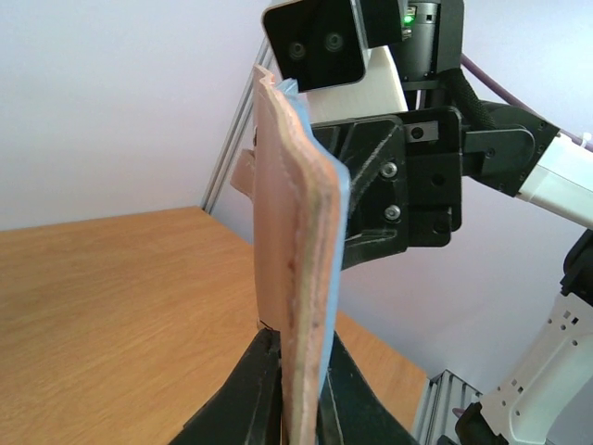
Operator: How far is pixel (121, 312) from me, looking through this camera? (in cm) No need to be exact. Leave out the unit.
Robot: 55
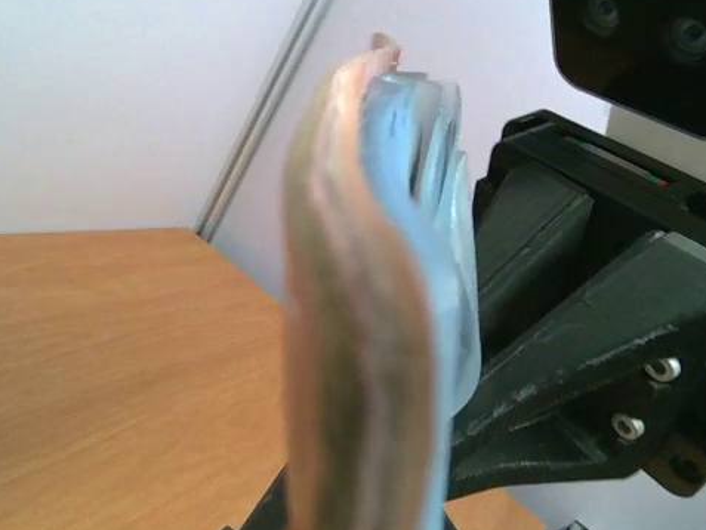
Operator: How far is pixel (455, 471) from me, looking through this camera? (in cm) No need to be exact. Leave out the unit.
Robot: 11
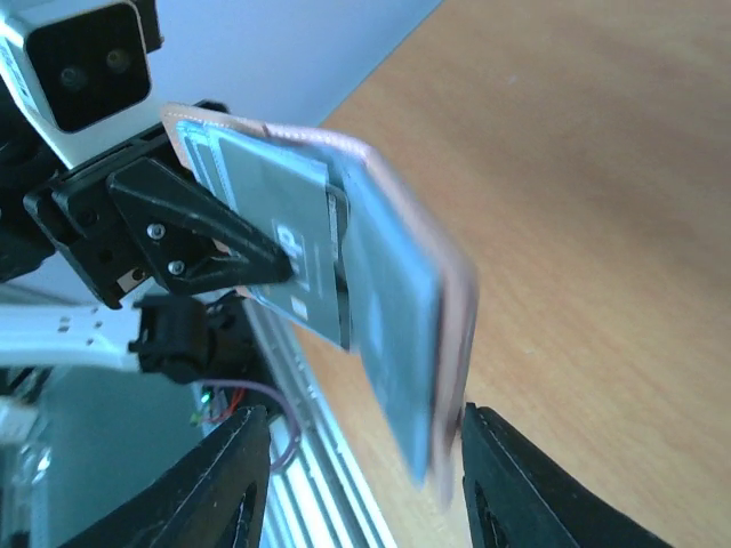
Operator: How far is pixel (298, 488) from me, looking through this camera? (in cm) No need to be exact. Leave out the unit.
Robot: 47
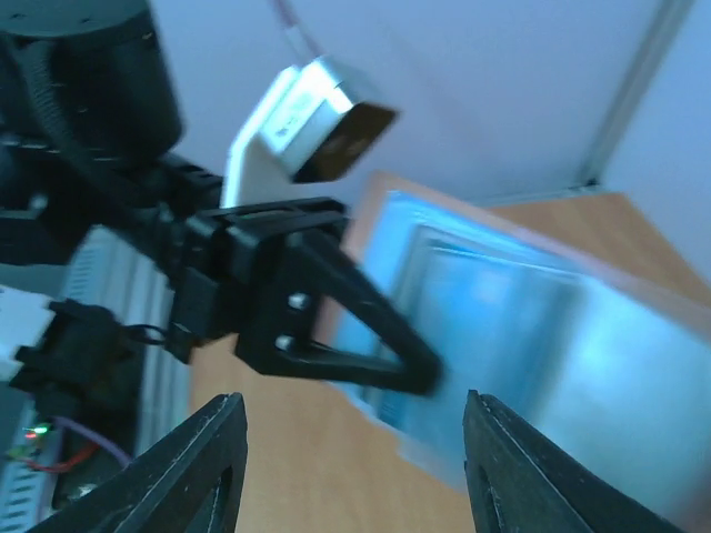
Operator: How far is pixel (667, 491) from me, looking through this camera? (in cm) No need to be exact. Leave out the unit.
Robot: 13
